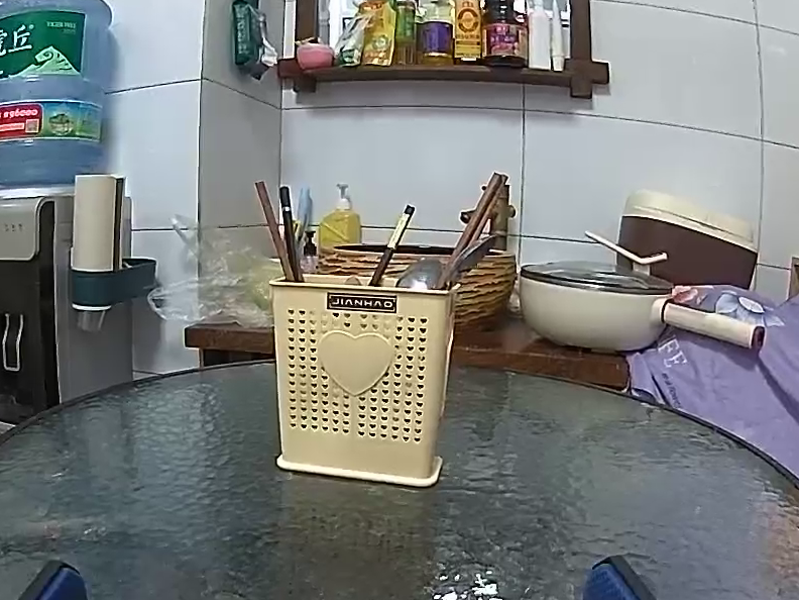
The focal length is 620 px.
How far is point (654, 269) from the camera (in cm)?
104.2
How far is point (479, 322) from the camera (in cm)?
111.2
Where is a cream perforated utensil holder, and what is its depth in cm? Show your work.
Position in the image: (360, 383)
Edges: (347, 477), (364, 285)
Size in the image = √((364 - 347)² + (477 - 285)²) = 193 px
Real size ≈ 15.5 cm
Distance = focal length × real size / size in the image = 620 × 15.5 / 193 = 49.8 cm
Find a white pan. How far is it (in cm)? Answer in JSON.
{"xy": [597, 317], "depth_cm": 93.9}
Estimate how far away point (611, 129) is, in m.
1.24
